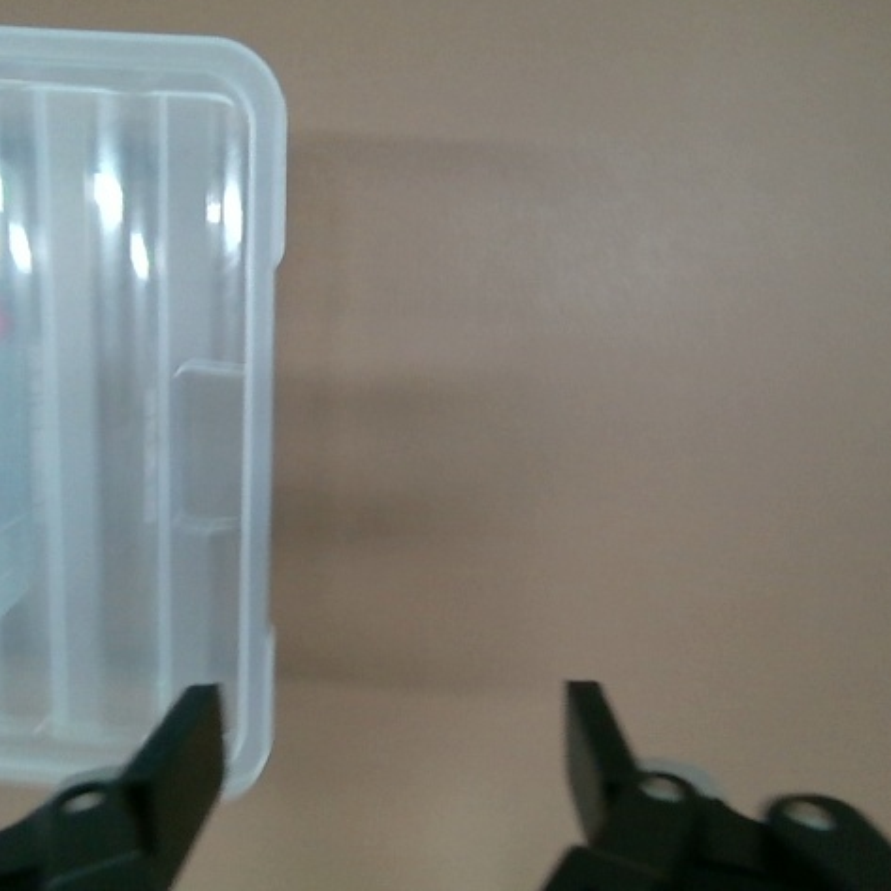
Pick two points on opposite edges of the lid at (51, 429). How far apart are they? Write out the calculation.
True span ≈ 41.7 cm
Endpoints: (43, 780), (61, 32)
Span in the image = sqrt((61 - 43)^2 + (780 - 32)^2) = 748 px
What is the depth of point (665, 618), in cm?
55.3
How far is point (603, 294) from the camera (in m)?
0.52
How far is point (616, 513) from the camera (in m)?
0.54
